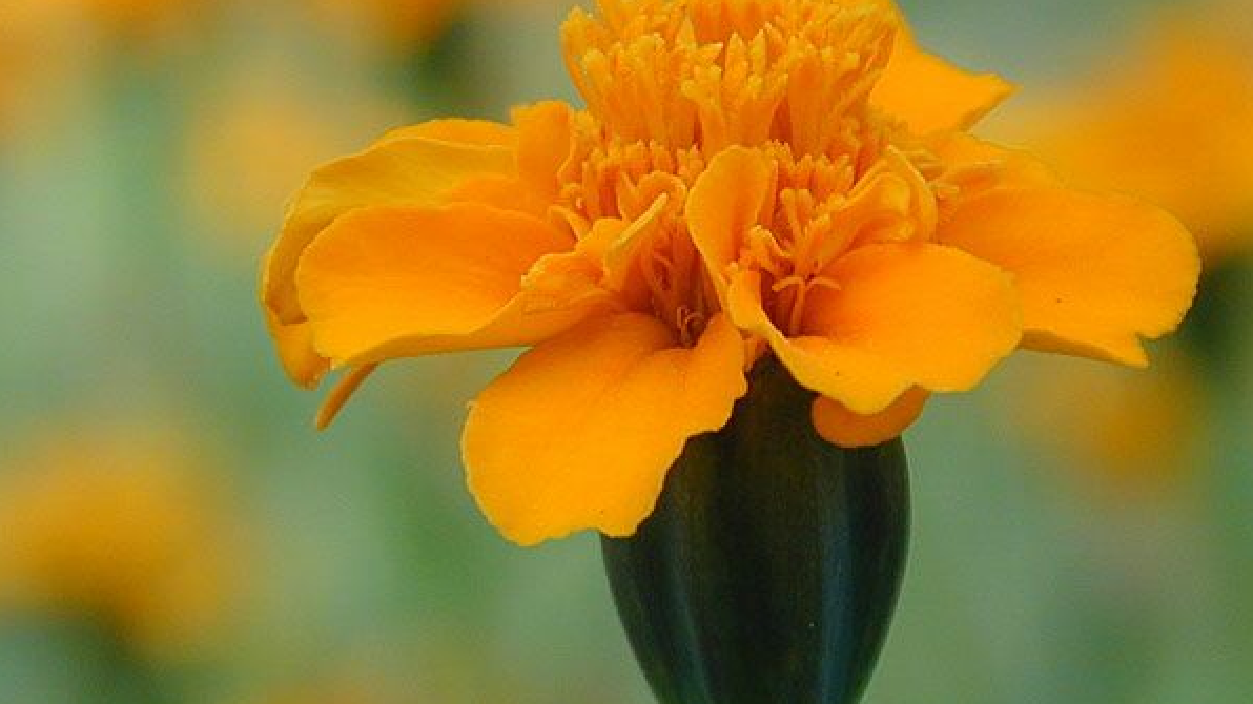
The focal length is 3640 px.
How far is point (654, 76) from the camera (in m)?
0.177
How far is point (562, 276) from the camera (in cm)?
17.0
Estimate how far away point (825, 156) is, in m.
0.177
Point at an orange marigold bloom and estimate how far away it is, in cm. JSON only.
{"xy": [711, 244], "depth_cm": 16.8}
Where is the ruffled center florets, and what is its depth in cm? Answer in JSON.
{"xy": [753, 101], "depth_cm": 17.5}
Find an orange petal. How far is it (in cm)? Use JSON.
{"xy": [596, 425], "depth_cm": 16.4}
